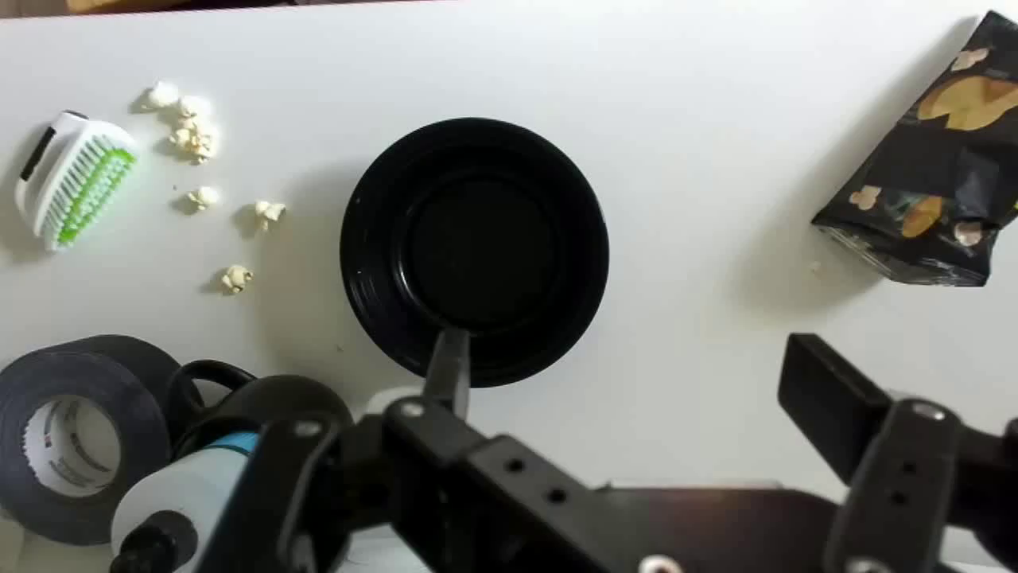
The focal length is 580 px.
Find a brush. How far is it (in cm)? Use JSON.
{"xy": [80, 183], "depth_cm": 42.5}
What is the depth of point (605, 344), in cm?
44.5
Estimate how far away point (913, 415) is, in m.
0.114
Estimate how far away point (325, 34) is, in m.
0.433
